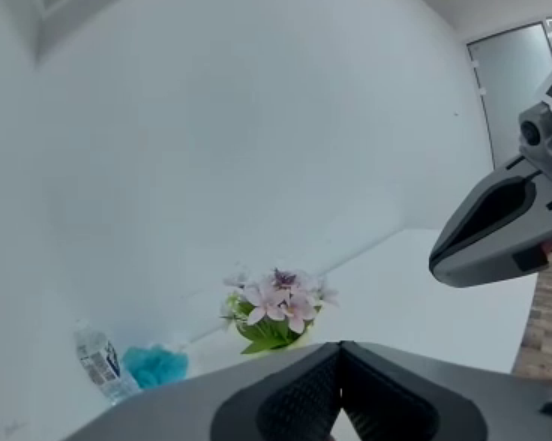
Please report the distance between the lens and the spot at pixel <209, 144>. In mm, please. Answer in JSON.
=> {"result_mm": 588}
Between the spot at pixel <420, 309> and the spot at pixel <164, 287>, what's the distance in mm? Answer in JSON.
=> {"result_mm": 607}
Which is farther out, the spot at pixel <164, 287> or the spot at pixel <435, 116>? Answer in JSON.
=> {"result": "spot at pixel <435, 116>"}
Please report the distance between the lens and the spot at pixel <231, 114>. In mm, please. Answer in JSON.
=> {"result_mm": 608}
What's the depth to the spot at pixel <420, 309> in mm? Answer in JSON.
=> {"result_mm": 398}
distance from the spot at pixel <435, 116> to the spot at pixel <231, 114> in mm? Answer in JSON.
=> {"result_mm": 1164}
